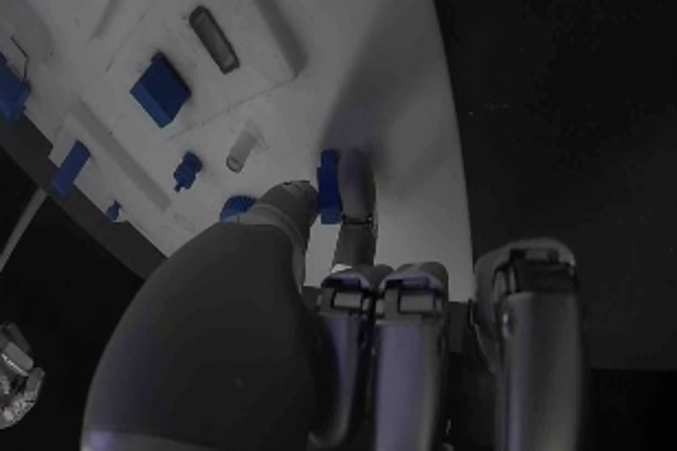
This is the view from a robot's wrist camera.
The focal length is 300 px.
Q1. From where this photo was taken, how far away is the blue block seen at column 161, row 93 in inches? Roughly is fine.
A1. 5in

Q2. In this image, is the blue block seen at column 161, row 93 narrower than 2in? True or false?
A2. true

